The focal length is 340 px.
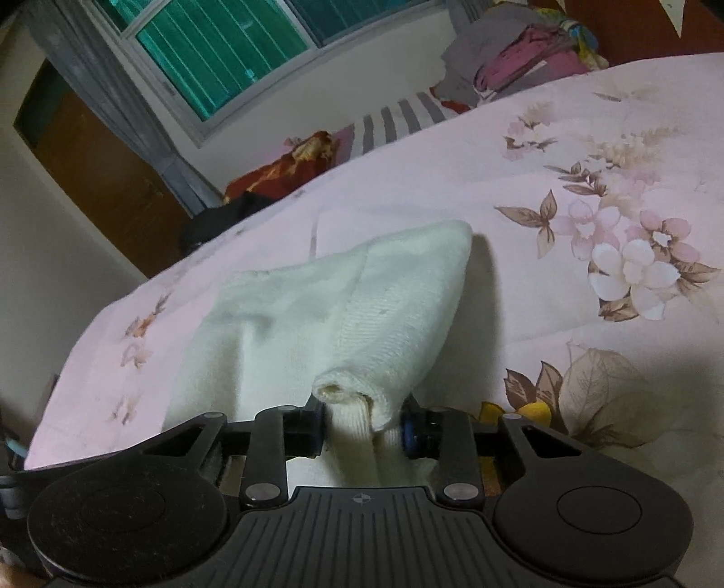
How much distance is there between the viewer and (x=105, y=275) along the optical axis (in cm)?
207.7

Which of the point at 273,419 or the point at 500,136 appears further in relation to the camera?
the point at 500,136

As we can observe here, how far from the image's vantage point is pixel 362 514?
1.98 inches

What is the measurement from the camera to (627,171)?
18.2cm

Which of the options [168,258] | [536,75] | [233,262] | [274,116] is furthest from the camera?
[168,258]

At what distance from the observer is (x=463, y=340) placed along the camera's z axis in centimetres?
18.5

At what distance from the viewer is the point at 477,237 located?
0.229m

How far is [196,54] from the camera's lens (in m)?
1.290

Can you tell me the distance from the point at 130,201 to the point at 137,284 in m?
0.801

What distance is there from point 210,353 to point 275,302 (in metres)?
0.053

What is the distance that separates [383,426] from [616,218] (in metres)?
0.202

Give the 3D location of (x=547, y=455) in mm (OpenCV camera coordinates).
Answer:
(44, 35, 67)

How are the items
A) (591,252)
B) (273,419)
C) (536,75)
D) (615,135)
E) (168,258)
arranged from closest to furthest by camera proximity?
(273,419), (591,252), (615,135), (536,75), (168,258)

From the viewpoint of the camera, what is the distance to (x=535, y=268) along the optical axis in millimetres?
189

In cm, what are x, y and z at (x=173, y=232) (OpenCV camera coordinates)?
(-132.4, -56.0, 204.1)

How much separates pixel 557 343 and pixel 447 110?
4.090 feet

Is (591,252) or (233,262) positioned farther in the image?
(233,262)

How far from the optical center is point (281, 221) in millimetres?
397

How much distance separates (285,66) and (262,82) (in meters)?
0.161

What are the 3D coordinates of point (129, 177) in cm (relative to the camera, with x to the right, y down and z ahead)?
(-155.4, -89.6, 170.7)

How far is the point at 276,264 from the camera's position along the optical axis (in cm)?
34.1

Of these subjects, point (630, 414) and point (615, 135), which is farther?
point (615, 135)

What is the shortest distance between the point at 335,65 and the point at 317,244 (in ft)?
5.247
